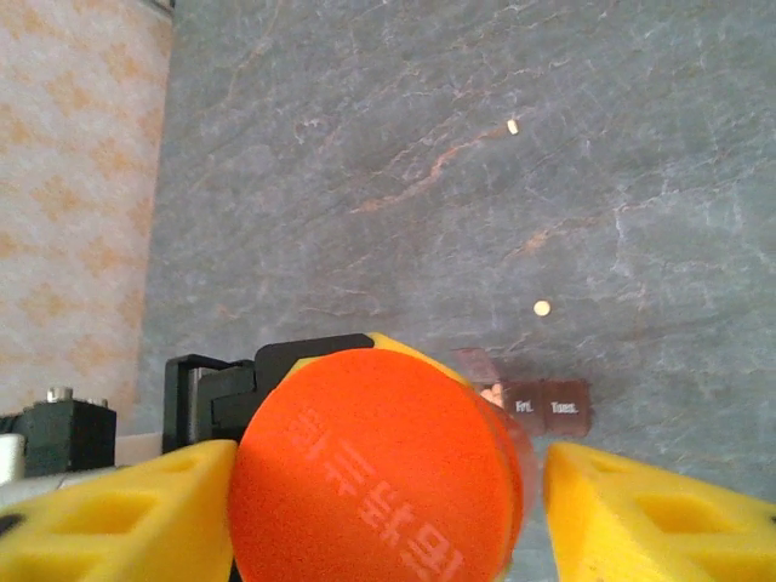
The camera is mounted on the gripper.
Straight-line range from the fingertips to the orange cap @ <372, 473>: 1.4 centimetres.
